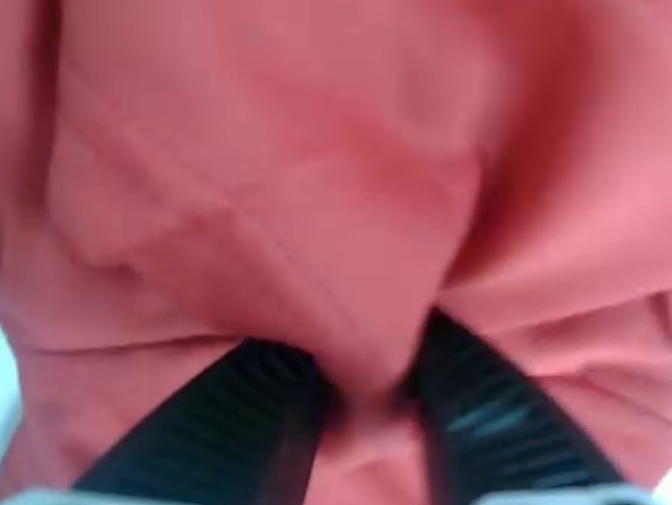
**Question:** Which is the closer of the two, the point at 471,483 or the point at 42,226?
**Answer:** the point at 471,483

**Question:** Compute the depth of the point at 80,349 in camera coordinates.
**Answer:** 5.1 in

**Question:** the depth at the point at 484,239?
**Answer:** 4.7 in

